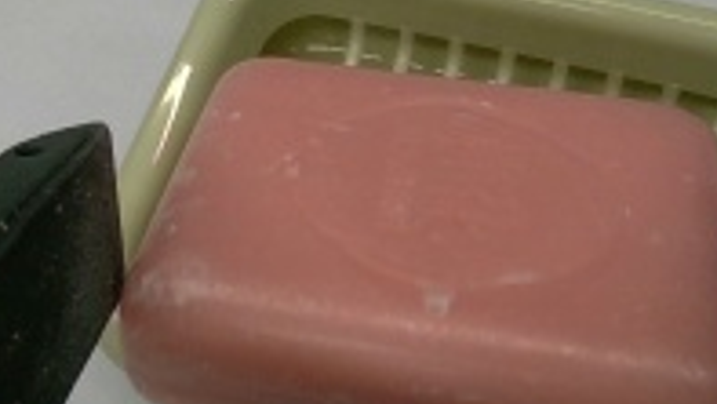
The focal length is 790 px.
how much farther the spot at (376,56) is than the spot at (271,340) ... 68 mm.
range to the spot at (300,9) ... 150 mm.
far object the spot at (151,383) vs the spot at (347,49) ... The spot at (347,49).
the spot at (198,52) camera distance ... 139 mm.
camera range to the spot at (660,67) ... 134 mm.
